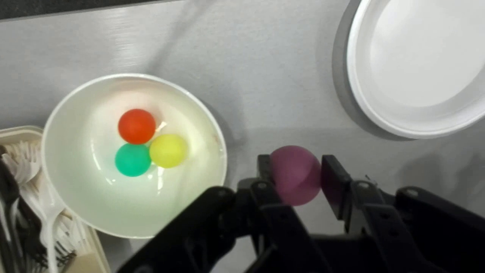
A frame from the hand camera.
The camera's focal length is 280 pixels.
Confirm or deny: the yellow ball at [169, 150] is wider than 1.8 cm. (Y/N) -> Y.
What is the true 3D distance from the pinkish-purple ball at [296, 176] to the green ball at [132, 159]? Tell me briefly. -> Around 20.8 cm.
Along the viewing direction, how far away is the red ball at [136, 126]? Answer in a sentence. -> That's 30.7 cm.
quick check: the pinkish-purple ball at [296, 176] or the yellow ball at [169, 150] closer to cam? Answer in a sentence. -> The closer one is the pinkish-purple ball.
